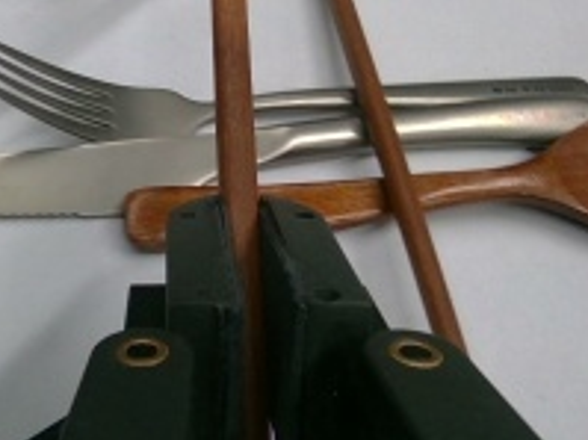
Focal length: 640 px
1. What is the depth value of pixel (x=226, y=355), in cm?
Roughly 7.5 centimetres.
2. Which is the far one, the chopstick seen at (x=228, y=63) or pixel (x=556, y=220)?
Pixel (x=556, y=220).
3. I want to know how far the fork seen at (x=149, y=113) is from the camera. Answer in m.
Roughly 0.180 metres.
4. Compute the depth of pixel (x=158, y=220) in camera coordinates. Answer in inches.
Roughly 6.2 inches.
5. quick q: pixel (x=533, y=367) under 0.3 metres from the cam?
Yes.
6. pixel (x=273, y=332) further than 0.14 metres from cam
No.
